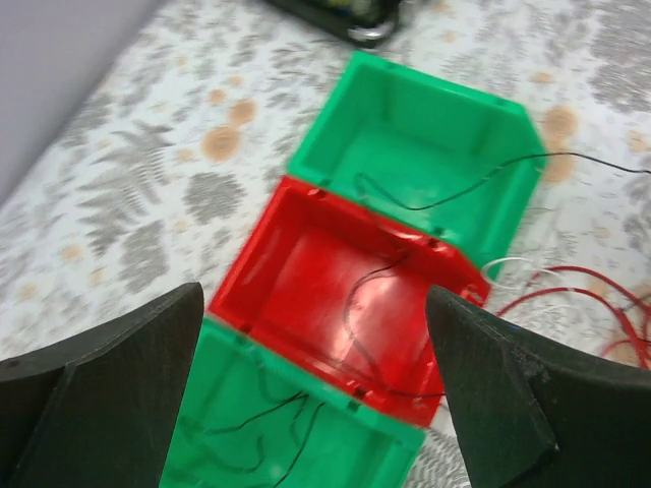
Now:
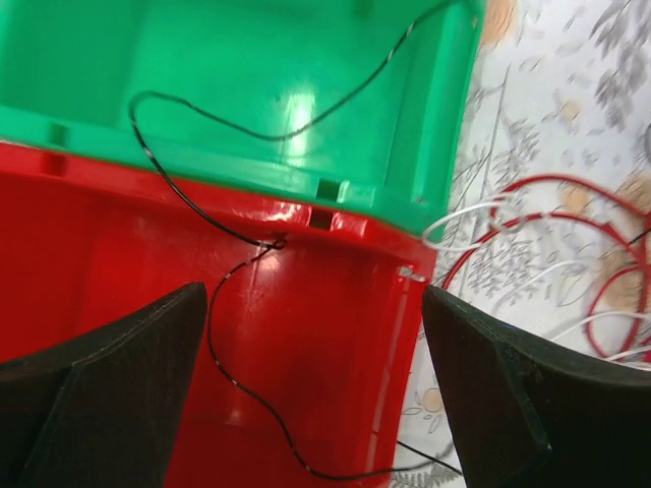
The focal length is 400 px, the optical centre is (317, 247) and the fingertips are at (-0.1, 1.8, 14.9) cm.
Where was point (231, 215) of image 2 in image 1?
[391, 232]
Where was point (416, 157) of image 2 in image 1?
[488, 231]
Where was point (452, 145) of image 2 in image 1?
[512, 231]
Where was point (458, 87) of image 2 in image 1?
[522, 202]
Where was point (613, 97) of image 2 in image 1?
[636, 230]
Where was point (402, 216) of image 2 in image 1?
[473, 255]
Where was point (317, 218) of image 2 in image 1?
[430, 242]
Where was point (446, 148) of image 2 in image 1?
[508, 232]
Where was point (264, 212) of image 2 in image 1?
[406, 234]
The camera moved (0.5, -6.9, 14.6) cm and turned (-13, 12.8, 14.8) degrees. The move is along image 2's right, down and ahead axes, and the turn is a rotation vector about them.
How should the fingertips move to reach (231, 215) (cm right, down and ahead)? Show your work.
Match in image 1: (391, 232)
Lens distortion: small
Without the rotation = (391, 232) rotated by (13, -12.8, -14.8) degrees = (284, 133)
Shift in y = 133 − 215 = -82 px
Pixels from centre = 133 − 247 = -114 px
Depth = (focal length × move down − pixels from centre × move ahead) ÷ shift = (400 × (-6.9) − (-114) × 14.6) ÷ (-82) = (-2760 − (-1664.4)) ÷ (-82) = -1095.6 ÷ (-82) = 13.4 cm
Right of the camera = (x − centre x) × depth ÷ focal length = (231 − 317) × 13.4 ÷ 400 = -2.9 cm
Down from the camera = (y − centre y) × depth ÷ focal length = (215 − 247) × 13.4 ÷ 400 = -1.1 cm
Offset = (right, down, depth) − fingertips = (-2.9, -1.1, 13.4) − (-0.1, 1.8, 14.9) = (-2.8, -2.9, -1.5) cm
Between the fingers? no
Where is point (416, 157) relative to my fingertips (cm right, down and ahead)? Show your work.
Match in image 1: (488, 231)
Lens distortion: small
Without the rotation = (488, 231) rotated by (13, -12.8, -14.8) degrees = (375, 111)
Shift in y = 111 − 157 = -46 px
Pixels from centre = 111 − 247 = -136 px
Depth = (focal length × move down − pixels from centre × move ahead) ÷ shift = (400 × (-6.9) − (-136) × 14.6) ÷ (-46) = (-2760 − (-1985.6)) ÷ (-46) = -774.4 ÷ (-46) = 16.8 cm
Right of the camera = (x − centre x) × depth ÷ focal length = (416 − 317) × 16.8 ÷ 400 = 4.2 cm
Down from the camera = (y − centre y) × depth ÷ focal length = (157 − 247) × 16.8 ÷ 400 = -3.8 cm
Offset = (right, down, depth) − fingertips = (4.2, -3.8, 16.8) − (-0.1, 1.8, 14.9) = (4.3, -5.6, 1.9) cm
Between the fingers? no
